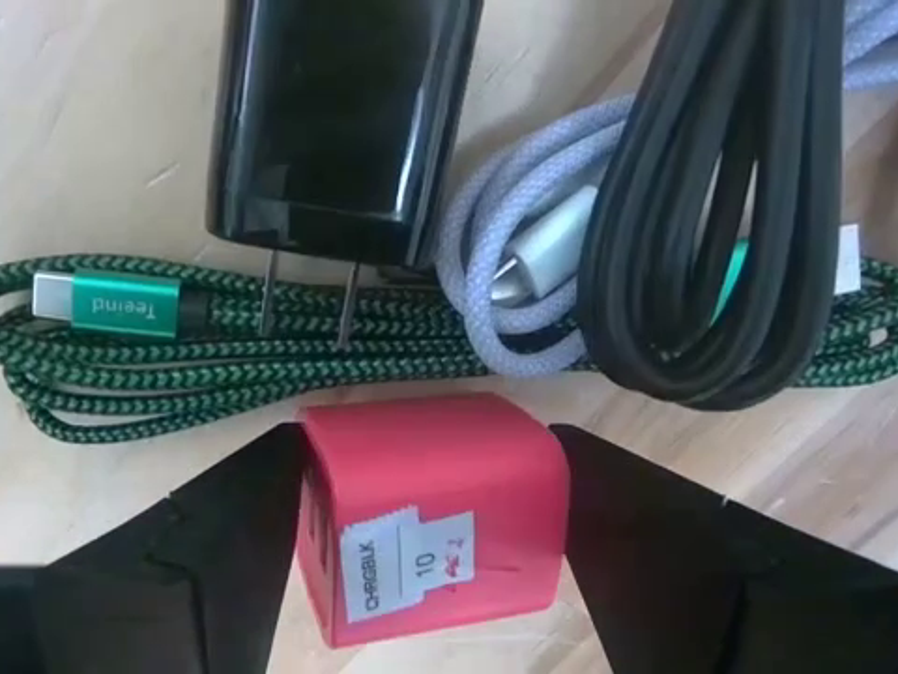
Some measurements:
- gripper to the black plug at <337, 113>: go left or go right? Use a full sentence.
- For alignment with the black plug at <337, 113>, the direction of travel is left.
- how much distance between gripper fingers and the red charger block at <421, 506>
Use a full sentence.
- The red charger block at <421, 506> is located 2 centimeters from the end effector's fingertips.
